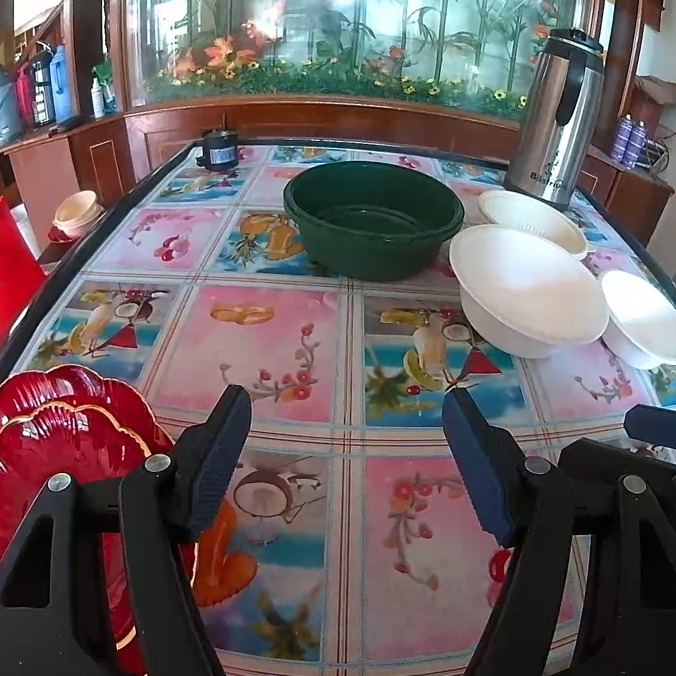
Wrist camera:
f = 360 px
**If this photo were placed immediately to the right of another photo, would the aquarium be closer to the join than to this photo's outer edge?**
no

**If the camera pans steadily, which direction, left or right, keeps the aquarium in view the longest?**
right

